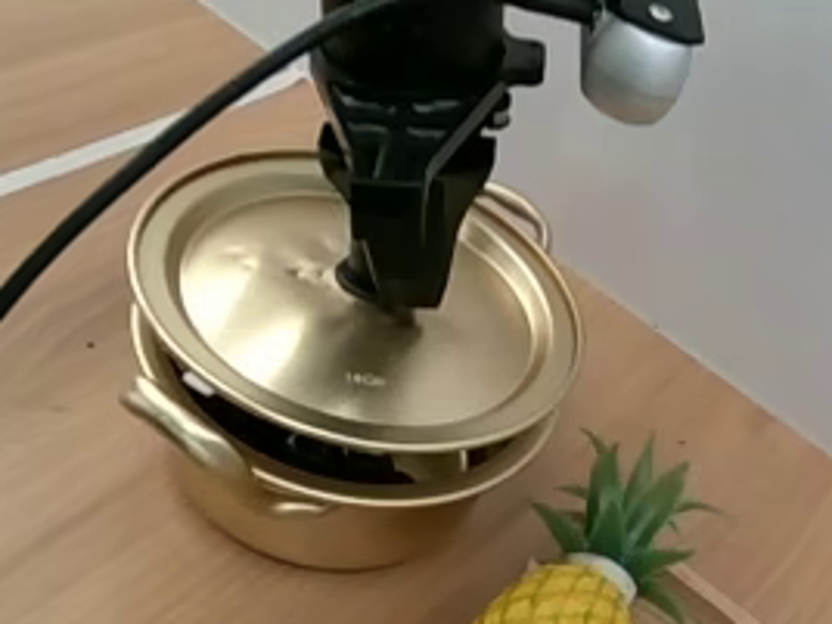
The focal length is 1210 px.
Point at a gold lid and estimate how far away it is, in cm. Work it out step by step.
Pixel: (237, 246)
Edge pixels: (131, 247), (574, 368)
Apparent size = √((574 - 131)² + (368 - 247)²) = 459 px
Physical size ≈ 16.6 cm
Distance = focal length · physical size / apparent size = 1210 · 16.6 / 459 = 43.8 cm
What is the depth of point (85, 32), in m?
0.666
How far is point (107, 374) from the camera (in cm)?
50.5
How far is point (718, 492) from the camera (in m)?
0.571
